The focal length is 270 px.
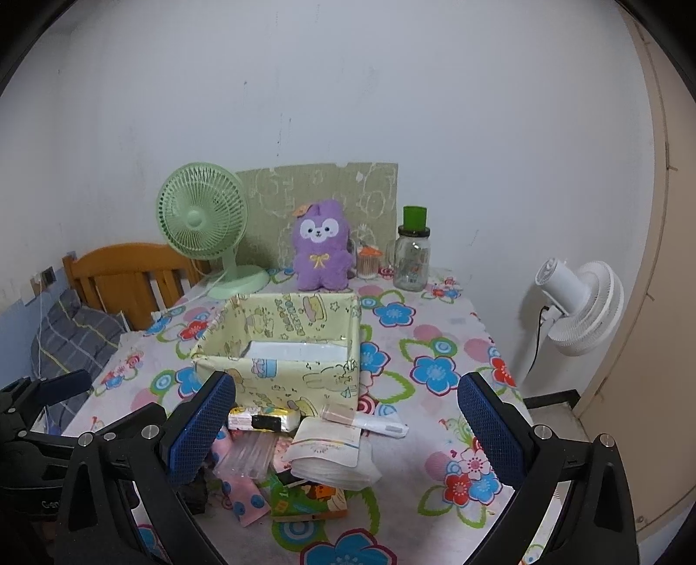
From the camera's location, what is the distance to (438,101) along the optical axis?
0.50 meters

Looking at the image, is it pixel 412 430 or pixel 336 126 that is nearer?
pixel 412 430

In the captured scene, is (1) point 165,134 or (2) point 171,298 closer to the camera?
(1) point 165,134

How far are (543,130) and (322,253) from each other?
2.363ft

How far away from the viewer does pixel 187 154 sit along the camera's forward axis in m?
0.59

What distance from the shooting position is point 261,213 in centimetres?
68.1

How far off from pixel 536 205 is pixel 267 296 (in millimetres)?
746

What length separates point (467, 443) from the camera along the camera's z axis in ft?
0.86

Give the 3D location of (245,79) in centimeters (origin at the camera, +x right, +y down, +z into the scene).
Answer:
(-26.3, -57.4, 49.2)

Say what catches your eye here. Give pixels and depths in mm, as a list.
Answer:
- black cloth [193, 489]: 187 mm
- pink dotted cloth [244, 496]: 201 mm

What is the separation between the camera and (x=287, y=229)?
2.294 feet

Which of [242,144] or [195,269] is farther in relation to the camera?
[195,269]

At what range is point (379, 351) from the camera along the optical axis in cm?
42.3

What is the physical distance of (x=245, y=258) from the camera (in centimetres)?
74.7

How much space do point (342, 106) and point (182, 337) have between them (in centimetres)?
63.9

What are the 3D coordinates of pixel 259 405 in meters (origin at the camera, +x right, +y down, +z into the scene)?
(-0.108, 0.134, 0.303)

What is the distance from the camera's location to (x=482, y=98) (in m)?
0.48

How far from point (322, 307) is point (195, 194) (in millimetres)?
343
